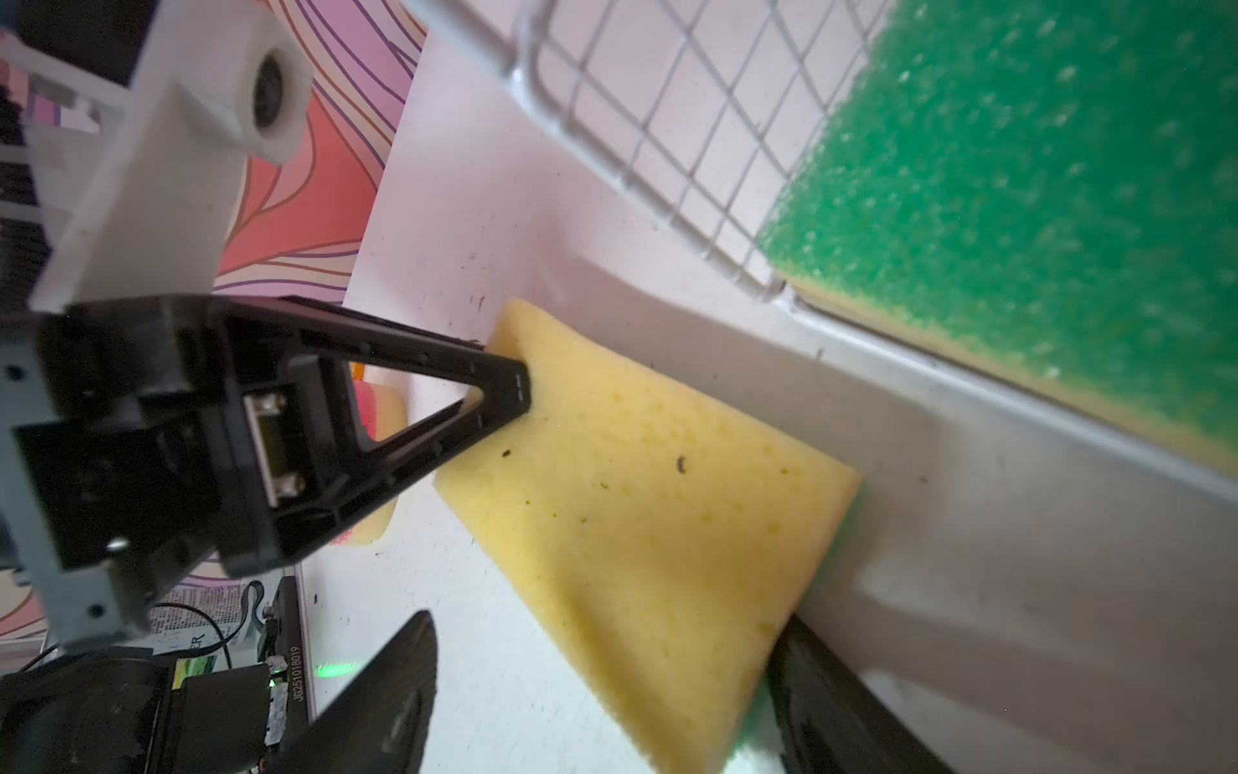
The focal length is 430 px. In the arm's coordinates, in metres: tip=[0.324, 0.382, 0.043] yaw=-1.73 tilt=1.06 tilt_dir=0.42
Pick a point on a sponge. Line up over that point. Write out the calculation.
Sponge: at (637, 504)
Spot straight below the gripper: (648, 625)
Error right in the image ≈ -0.002 m
Error up in the image ≈ 0.027 m
Image right, in the arm's axes = (cos(yaw), sin(yaw)) = (cos(-1.73), sin(-1.73)) = (-0.159, -0.987)
Image up, in the arm's axes = (-sin(yaw), cos(yaw)) = (0.987, -0.159)
Move = error right * image right + error up * image up = -0.002 * (-0.159, -0.987) + 0.027 * (0.987, -0.159) = (0.027, -0.002) m
Target = tip + move = (0.324, 0.382) + (0.027, -0.002) = (0.351, 0.380) m
Distance to move = sqrt(0.027^2 + (-0.002)^2) = 0.027 m
Already lined up (within 0.02 m)? 0.027 >= 0.02, so no
